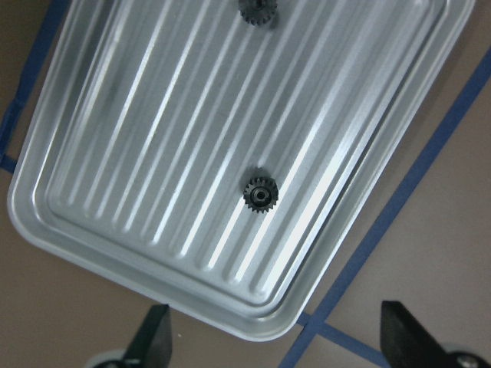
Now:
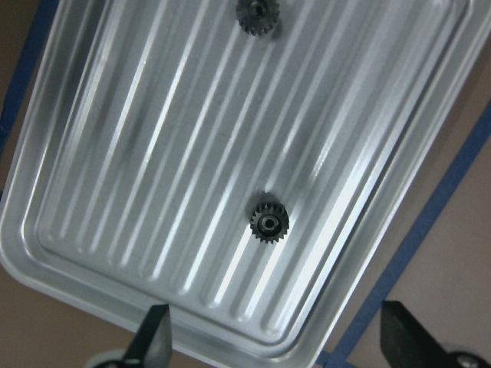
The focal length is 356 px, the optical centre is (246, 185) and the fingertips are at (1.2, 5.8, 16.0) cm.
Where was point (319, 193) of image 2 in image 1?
[306, 170]
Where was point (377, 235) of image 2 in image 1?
[356, 209]
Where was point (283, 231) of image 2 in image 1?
[273, 202]
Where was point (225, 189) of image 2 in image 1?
[222, 164]
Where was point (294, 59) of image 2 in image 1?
[288, 48]
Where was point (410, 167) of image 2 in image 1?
[388, 148]
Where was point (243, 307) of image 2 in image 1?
[234, 271]
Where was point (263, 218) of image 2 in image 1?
[255, 190]
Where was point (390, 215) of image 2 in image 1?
[368, 190]
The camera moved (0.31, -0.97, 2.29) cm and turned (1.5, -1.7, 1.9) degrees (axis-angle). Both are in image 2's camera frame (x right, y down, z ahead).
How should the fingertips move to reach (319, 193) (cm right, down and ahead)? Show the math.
In image 1: (306, 170)
Lens distortion: small
Corrected for the turn = (306, 170) rotated by (-1.5, 1.7, -1.9) degrees = (316, 177)
Disparity in y = 177 - 193 = -16 px
Pixels from centre = 177 - 185 = -8 px
Depth = (focal length * move down - pixels from centre * move ahead) / disparity = (356 * (-0.97) - (-8) * 2.29) / (-16) = (-345.32 - (-18.32)) / (-16) = -327 / (-16) = 20.4 cm
Right of the camera = (x - centre x) * depth / focal length = (319 - 246) * 20.4 / 356 = 4.2 cm
Down from the camera = (y - centre y) * depth / focal length = (193 - 185) * 20.4 / 356 = 0.5 cm
From the fingertips = (right, down, depth) - fingertips = (4.2, 0.5, 20.4) - (1.2, 5.8, 16.0) = (3.0, -5.3, 4.4) cm
Would the fingertips close on that exact spot? no
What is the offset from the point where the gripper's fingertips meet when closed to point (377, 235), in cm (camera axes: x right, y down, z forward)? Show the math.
In image 1: (356, 209)
Lens distortion: small
Corrected for the turn = (356, 209) rotated by (-1.5, 1.7, -1.9) degrees = (369, 215)
Disparity in y = 215 - 235 = -20 px
Pixels from centre = 215 - 185 = 30 px
Depth = (focal length * move down - pixels from centre * move ahead) / disparity = (356 * (-0.97) - 30 * 2.29) / (-20) = (-345.32 - 68.7) / (-20) = -414.02 / (-20) = 20.7 cm
Right of the camera = (x - centre x) * depth / focal length = (377 - 246) * 20.7 / 356 = 7.6 cm
Down from the camera = (y - centre y) * depth / focal length = (235 - 185) * 20.7 / 356 = 2.9 cm
From the fingertips = (right, down, depth) - fingertips = (7.6, 2.9, 20.7) - (1.2, 5.8, 16.0) = (6.4, -2.9, 4.7) cm
Would the fingertips close on that exact spot? no
